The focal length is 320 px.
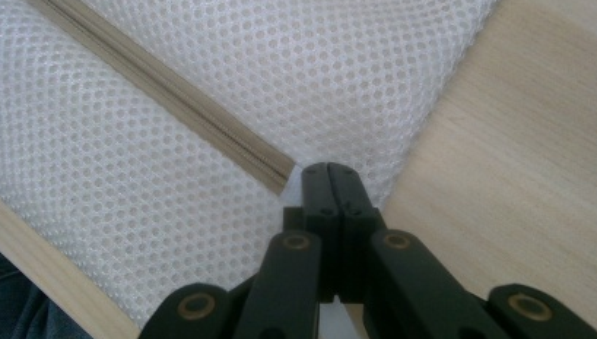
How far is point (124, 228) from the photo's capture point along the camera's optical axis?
98 mm

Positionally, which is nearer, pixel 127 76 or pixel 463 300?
pixel 463 300

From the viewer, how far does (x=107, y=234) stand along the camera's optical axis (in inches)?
3.89

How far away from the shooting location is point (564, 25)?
106 mm

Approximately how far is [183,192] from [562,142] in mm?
124

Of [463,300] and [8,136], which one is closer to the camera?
[463,300]

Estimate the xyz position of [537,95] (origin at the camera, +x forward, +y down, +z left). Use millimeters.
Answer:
(106, -25, -81)

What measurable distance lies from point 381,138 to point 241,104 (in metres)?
0.044

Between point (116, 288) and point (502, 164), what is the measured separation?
5.19 inches

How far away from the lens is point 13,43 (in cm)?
11.1

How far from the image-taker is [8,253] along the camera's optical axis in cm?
12.7

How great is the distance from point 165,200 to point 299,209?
4.5 cm

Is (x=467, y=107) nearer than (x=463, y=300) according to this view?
No

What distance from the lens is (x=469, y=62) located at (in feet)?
0.357

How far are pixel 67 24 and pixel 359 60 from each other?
11.3cm

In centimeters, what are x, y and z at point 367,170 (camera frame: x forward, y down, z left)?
(9.2, 0.0, -2.0)

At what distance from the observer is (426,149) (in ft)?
0.352

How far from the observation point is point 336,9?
116 millimetres

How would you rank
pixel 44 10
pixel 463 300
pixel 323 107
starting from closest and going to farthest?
1. pixel 463 300
2. pixel 323 107
3. pixel 44 10

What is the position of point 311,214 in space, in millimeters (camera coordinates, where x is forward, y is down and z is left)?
(72, 10, -3)

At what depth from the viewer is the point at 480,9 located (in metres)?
0.110

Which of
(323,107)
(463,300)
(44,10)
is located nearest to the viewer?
(463,300)

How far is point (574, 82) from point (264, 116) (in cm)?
10.3
